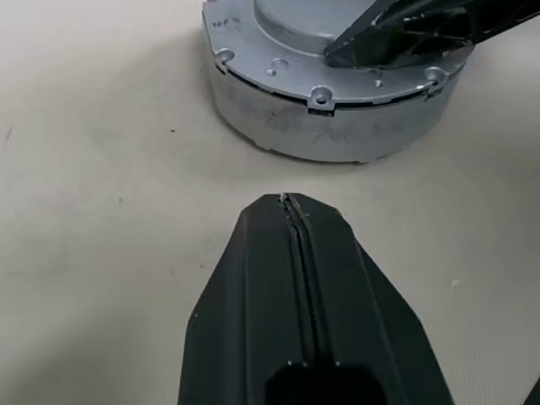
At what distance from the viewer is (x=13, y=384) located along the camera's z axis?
4.61 inches

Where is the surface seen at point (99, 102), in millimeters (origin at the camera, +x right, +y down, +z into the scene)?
(-61, -36, 176)

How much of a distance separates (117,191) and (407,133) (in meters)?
0.092

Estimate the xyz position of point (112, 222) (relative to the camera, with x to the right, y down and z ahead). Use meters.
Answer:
(-0.047, 0.006, 0.147)

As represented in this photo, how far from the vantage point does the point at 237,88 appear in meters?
0.150

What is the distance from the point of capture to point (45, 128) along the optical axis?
0.168 metres

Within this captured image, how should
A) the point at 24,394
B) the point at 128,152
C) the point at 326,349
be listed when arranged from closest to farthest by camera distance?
1. the point at 326,349
2. the point at 24,394
3. the point at 128,152

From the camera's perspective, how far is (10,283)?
5.22 inches

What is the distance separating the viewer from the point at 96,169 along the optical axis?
0.159 metres

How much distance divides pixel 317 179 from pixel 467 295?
2.17 inches

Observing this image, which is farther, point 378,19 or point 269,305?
point 378,19

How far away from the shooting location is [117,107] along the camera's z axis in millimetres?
174

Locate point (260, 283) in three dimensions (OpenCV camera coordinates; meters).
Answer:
(-0.001, 0.011, 0.066)

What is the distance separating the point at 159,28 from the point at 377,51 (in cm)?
10.3

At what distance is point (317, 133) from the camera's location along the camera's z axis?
0.496ft

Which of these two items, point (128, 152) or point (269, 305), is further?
point (128, 152)

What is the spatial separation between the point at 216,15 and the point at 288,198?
0.306 ft

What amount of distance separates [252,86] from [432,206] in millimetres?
67

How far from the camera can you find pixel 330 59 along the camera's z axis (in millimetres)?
143

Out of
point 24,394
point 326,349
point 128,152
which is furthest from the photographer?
point 128,152

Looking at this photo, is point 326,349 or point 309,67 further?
point 309,67

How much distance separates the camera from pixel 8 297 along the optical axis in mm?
130
